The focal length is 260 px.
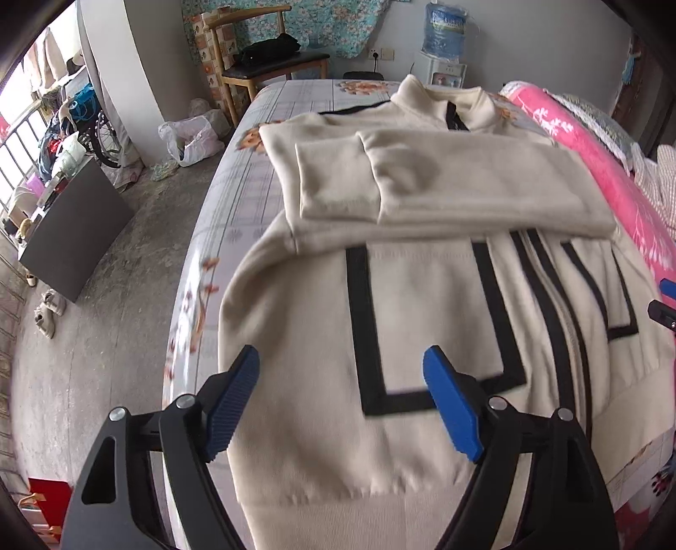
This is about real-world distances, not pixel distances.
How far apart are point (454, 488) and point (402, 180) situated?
0.800 feet

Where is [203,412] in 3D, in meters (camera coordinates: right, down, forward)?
(-0.043, 0.040, 0.067)

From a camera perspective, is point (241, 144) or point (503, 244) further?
point (241, 144)

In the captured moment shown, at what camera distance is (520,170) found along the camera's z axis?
0.24 m

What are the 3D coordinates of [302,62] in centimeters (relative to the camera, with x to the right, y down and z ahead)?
(-14.9, -92.7, 78.1)

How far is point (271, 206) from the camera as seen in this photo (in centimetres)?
23.4

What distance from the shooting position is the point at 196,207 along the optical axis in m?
0.94

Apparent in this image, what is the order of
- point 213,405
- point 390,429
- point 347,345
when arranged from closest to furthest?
1. point 213,405
2. point 390,429
3. point 347,345

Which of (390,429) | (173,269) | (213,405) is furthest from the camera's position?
(173,269)

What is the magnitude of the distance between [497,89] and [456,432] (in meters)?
2.28

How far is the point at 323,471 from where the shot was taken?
4.86 inches

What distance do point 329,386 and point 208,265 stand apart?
0.467 feet

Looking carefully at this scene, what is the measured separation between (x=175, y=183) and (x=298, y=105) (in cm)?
102.9

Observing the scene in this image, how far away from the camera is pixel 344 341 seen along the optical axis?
0.552ft

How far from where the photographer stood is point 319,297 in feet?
0.60

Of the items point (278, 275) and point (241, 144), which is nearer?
point (278, 275)

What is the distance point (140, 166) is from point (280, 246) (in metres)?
1.64

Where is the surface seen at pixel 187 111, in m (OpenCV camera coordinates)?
(-0.883, -1.016, 1.080)

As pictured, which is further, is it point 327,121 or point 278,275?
point 327,121

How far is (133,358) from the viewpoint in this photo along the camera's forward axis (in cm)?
64.7

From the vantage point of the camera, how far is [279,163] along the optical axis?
240 millimetres

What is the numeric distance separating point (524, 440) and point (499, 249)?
0.607ft

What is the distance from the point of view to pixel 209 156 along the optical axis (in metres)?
1.11
